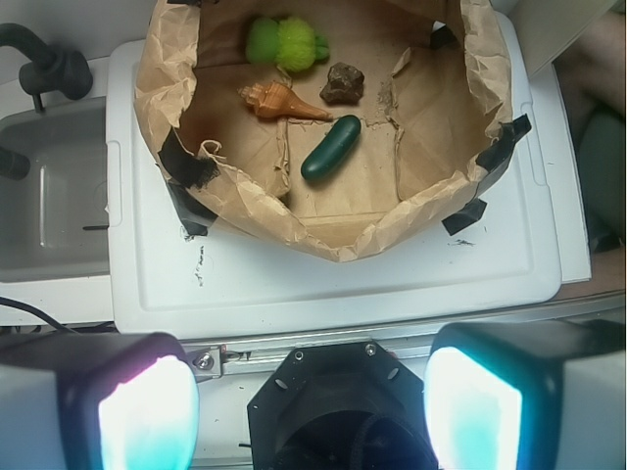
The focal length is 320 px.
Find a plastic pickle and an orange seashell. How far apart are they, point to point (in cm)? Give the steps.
Plastic pickle: pixel (330, 148), depth ≈ 27.9 cm
Orange seashell: pixel (279, 100), depth ≈ 27.9 cm
Difference in the image plane ≈ 6.1 cm
Depth difference = 27.9 − 27.9 = 0.0 cm
Distance = √(difference in the image plane² + depth difference²) = √(6.1² + 0.0²) = 6.1 cm
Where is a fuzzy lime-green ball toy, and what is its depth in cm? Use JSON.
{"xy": [285, 44], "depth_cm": 27.3}
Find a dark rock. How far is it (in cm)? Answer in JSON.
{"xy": [341, 83], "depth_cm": 27.8}
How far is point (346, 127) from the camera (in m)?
0.28
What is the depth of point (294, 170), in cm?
29.5
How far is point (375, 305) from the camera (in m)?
0.28
